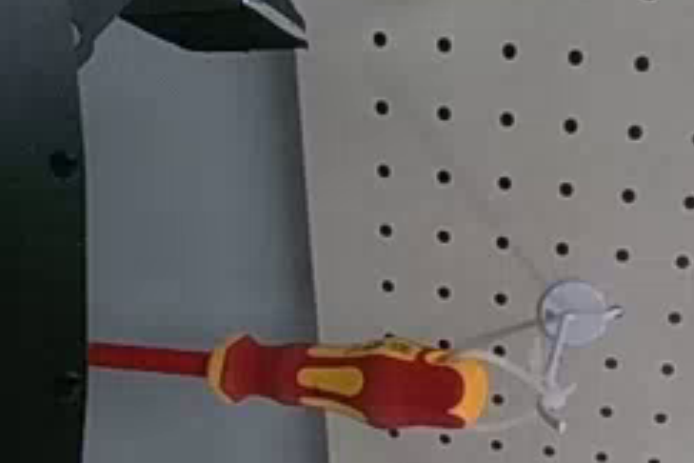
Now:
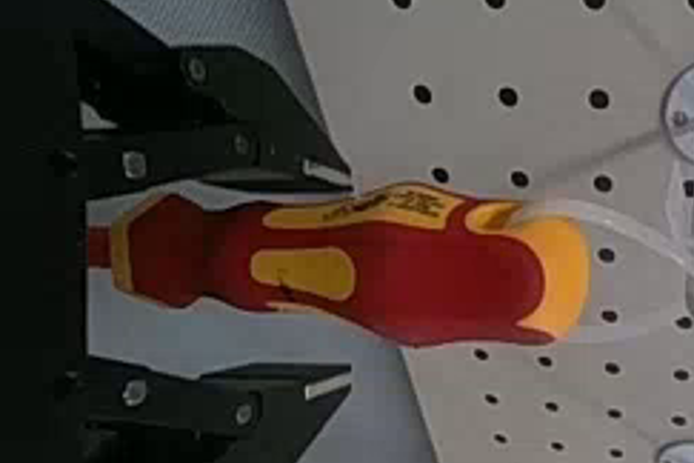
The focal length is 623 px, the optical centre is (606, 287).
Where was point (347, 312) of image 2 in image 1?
[353, 403]
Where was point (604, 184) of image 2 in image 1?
[499, 350]
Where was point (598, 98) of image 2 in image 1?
[500, 298]
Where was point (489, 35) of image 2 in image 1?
[438, 259]
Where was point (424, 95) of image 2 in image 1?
[388, 287]
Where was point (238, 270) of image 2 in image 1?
[288, 378]
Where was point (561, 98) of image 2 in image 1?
[477, 297]
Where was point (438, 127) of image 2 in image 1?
[395, 306]
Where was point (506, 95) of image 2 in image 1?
[443, 291]
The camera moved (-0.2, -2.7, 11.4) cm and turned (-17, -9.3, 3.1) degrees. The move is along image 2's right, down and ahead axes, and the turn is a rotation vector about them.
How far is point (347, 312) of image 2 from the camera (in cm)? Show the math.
Same point in image 1: (353, 403)
Lens distortion: small
Without the rotation = (353, 403) rotated by (17, 9.3, -3.1) degrees = (469, 225)
Disparity in x = 469 - 347 = 122 px
Pixels from centre = 469 - 606 = -137 px
Depth = (focal length · move right - pixels from centre · move ahead) / disparity = (623 · (-0.2) - (-137) · 11.4) / 122 = (-124.6 - (-1561.8)) / 122 = 1437.2 / 122 = 11.8 cm
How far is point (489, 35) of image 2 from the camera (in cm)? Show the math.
Same point in image 1: (438, 259)
Lens distortion: small
Without the rotation = (438, 259) rotated by (17, 9.3, -3.1) degrees = (531, 76)
Disparity in x = 531 - 489 = 42 px
Pixels from centre = 531 - 606 = -75 px
Depth = (focal length · move right - pixels from centre · move ahead) / disparity = (623 · (-0.2) - (-75) · 11.4) / 42 = (-124.6 - (-855)) / 42 = 730.4 / 42 = 17.4 cm
